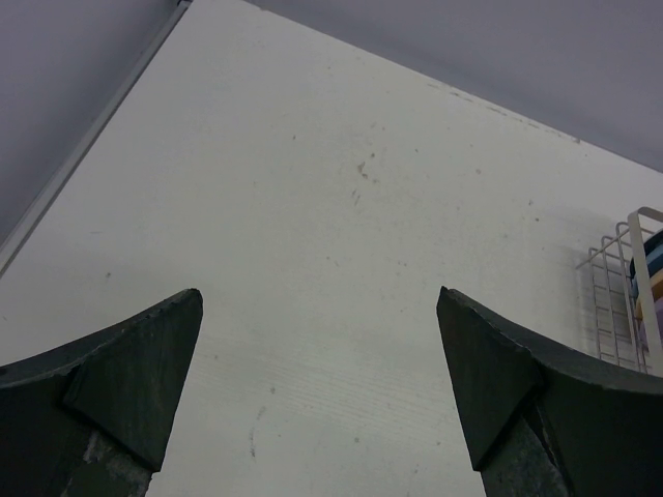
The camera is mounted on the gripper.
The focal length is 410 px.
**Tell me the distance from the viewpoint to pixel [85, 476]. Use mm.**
About 83 mm.

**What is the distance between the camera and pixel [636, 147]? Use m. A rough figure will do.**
About 0.71 m.

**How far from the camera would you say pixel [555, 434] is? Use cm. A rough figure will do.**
About 7 cm.

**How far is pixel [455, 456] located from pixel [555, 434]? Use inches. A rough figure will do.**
About 15 in.

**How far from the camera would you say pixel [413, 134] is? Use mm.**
About 582 mm.

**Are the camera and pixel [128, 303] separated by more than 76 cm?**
No.

